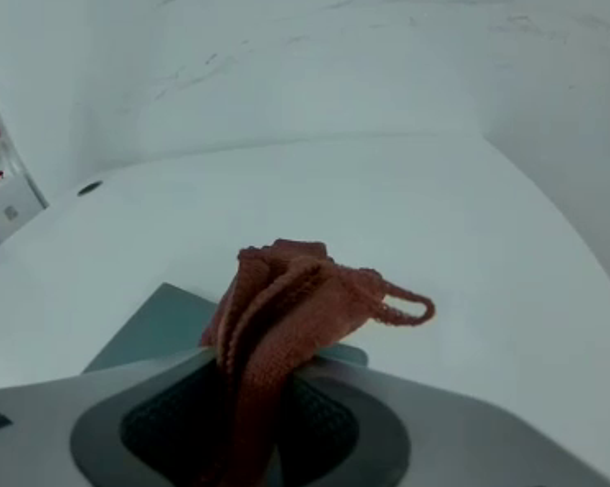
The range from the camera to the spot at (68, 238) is 0.271 m.
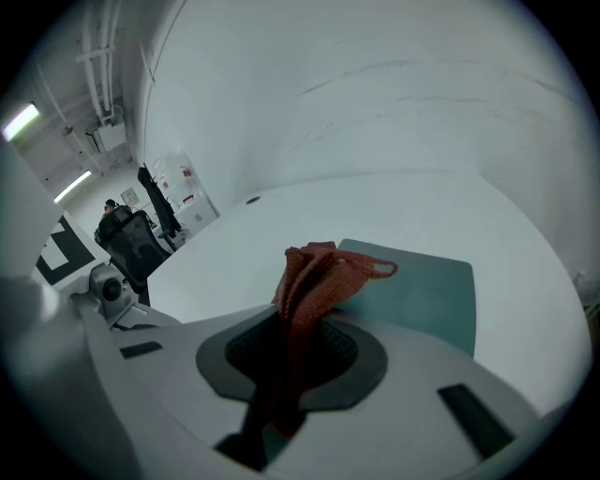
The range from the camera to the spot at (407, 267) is 0.115 m.
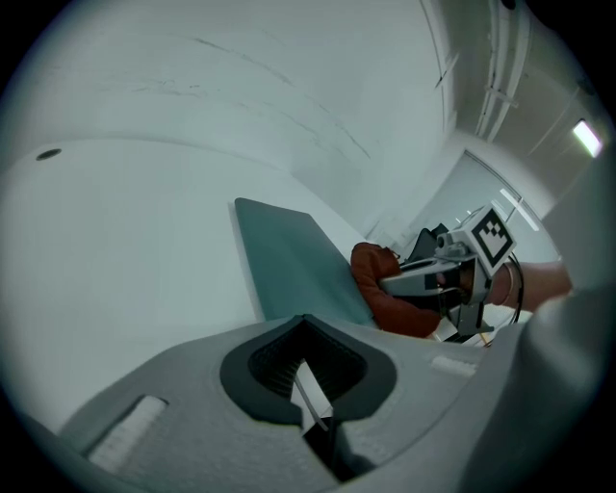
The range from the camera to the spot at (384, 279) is 0.175 m.
